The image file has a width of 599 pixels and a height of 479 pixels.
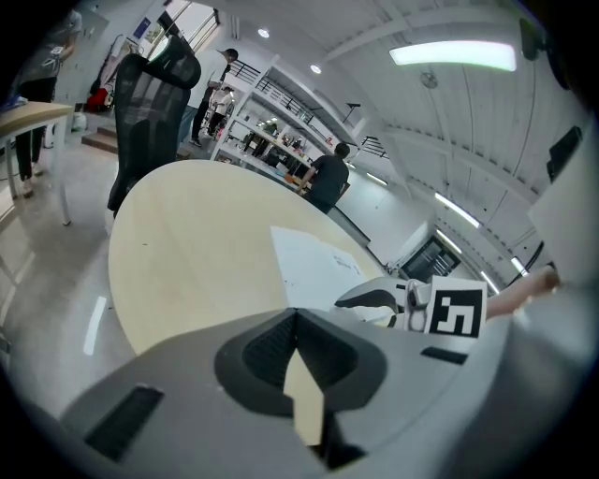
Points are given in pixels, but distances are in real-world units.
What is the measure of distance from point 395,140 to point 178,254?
13.683ft

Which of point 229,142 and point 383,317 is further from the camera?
point 229,142

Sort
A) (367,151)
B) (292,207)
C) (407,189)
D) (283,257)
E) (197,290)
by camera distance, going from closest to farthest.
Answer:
(197,290) < (283,257) < (292,207) < (407,189) < (367,151)

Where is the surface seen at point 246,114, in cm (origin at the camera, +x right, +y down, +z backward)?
(-67.0, -164.8, -145.2)

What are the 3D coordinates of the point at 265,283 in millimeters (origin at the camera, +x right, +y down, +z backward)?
(-49, 68, -209)

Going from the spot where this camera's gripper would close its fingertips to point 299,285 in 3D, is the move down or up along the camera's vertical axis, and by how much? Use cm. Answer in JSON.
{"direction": "down", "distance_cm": 3.2}

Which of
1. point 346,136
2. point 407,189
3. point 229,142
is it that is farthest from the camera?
point 407,189

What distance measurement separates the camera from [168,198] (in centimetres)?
20.0

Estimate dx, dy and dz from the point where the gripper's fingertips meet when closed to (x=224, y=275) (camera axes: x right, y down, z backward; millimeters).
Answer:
(-106, -4, -65)

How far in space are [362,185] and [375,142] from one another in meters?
1.878

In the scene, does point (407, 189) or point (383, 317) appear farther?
point (407, 189)

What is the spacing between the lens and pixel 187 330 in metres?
0.100

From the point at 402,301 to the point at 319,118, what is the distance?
2865 mm

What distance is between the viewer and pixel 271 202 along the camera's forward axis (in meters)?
0.491

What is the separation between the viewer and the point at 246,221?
30.5 cm

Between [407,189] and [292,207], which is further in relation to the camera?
[407,189]

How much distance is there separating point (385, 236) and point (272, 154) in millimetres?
4647

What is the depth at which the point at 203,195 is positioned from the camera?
27.3 cm

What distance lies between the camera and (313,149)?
5211 mm

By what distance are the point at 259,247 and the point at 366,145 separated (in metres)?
6.779

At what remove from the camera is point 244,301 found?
16.5 centimetres

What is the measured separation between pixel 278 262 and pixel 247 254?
0.202 ft

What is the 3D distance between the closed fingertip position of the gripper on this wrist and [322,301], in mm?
157

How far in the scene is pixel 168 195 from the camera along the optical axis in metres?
0.204

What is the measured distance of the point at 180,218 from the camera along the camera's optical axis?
19.1cm

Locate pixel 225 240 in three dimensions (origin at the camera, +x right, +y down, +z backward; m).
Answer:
(-0.121, 0.003, -0.222)

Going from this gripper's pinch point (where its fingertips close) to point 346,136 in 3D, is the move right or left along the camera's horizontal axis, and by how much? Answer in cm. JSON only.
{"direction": "right", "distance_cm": 82.9}
